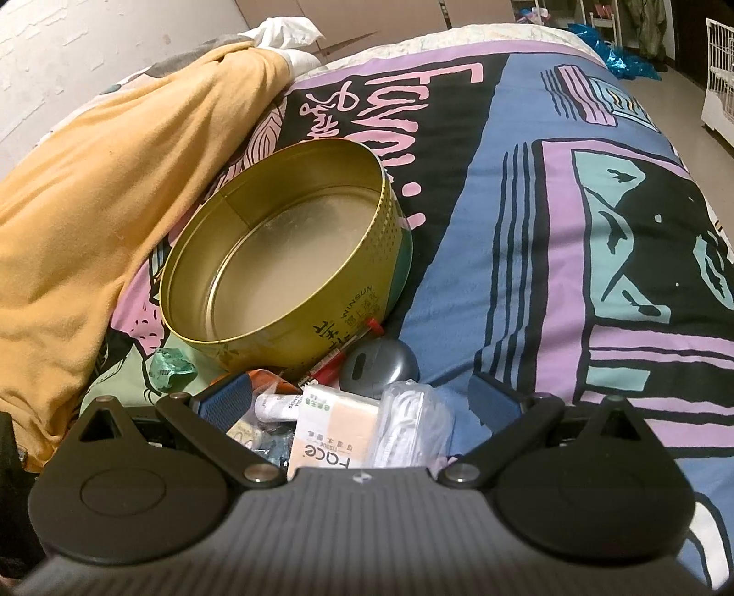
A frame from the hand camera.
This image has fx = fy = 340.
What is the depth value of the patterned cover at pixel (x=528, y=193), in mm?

About 300 mm.

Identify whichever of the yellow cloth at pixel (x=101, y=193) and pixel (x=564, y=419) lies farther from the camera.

The yellow cloth at pixel (x=101, y=193).

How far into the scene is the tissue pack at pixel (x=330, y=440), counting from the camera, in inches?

About 8.0 in.

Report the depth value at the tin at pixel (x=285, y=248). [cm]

About 41.0 cm.

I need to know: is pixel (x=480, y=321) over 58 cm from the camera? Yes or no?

No.

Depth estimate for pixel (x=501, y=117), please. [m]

About 0.390 m.

